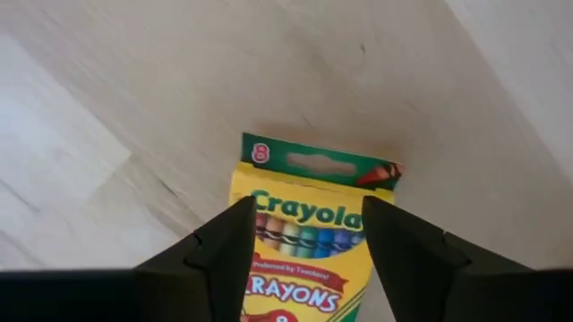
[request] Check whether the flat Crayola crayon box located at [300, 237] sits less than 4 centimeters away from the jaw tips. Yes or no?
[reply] Yes
